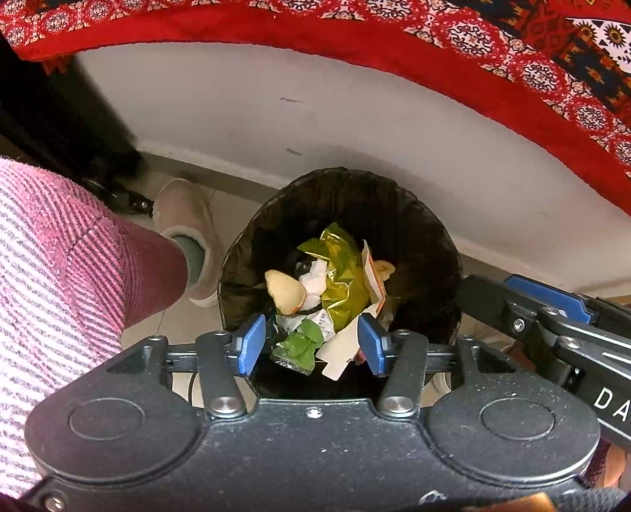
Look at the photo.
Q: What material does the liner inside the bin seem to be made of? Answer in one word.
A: Plastic
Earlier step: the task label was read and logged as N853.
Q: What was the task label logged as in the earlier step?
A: N853
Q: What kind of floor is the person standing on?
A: A light tiled floor
Q: Judge whether the spot at pixel (186,321) lies more than 9 in away from the camera.
A: yes
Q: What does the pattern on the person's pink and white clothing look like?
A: It has rows of uneven stripes in pink and white.
